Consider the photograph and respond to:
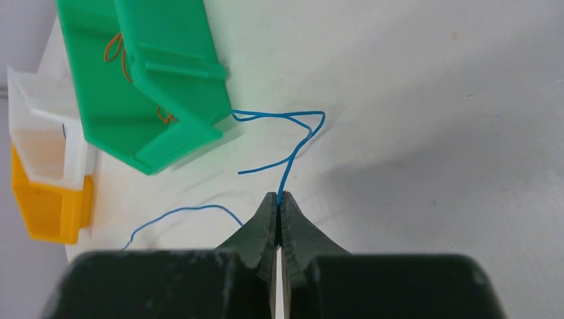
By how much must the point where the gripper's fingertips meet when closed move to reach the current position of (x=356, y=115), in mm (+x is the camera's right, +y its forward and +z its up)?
(47, 29, 46)

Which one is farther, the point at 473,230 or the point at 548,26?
the point at 473,230

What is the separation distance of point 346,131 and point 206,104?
0.362 feet

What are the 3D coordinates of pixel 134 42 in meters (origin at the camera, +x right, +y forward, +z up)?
(-0.095, 0.183, 0.077)

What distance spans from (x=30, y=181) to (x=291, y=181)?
44.0cm

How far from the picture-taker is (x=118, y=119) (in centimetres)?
27.3

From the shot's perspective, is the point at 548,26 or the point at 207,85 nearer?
the point at 548,26

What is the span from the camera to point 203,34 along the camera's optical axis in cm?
24.4

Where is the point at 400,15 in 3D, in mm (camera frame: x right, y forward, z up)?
(64, 156, 80)

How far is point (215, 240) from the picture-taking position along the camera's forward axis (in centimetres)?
28.7

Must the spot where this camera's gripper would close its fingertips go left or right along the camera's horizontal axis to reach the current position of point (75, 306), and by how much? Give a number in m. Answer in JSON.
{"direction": "left", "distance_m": 0.020}

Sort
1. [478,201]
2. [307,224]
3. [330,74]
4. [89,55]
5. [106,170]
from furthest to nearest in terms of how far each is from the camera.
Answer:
1. [106,170]
2. [89,55]
3. [330,74]
4. [478,201]
5. [307,224]

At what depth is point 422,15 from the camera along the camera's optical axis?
0.15 m

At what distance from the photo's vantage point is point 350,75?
17.8cm

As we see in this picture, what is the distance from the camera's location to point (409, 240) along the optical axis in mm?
166

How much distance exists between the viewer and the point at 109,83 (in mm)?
276

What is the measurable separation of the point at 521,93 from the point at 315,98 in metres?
0.11

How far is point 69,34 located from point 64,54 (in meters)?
0.33

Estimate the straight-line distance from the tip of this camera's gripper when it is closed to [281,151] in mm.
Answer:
75

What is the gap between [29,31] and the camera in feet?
1.85

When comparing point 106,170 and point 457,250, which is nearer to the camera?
point 457,250

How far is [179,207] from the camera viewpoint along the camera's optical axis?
0.32 metres

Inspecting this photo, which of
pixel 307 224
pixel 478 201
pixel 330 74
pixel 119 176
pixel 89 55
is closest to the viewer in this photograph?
pixel 307 224

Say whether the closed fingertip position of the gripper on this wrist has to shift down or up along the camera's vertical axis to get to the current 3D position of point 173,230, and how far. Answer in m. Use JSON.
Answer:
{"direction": "down", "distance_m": 0.063}

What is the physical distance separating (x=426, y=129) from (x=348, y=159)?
49 millimetres

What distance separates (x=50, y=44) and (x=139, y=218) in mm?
446

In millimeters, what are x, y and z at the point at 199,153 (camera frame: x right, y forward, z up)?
(-84, 288, 8)
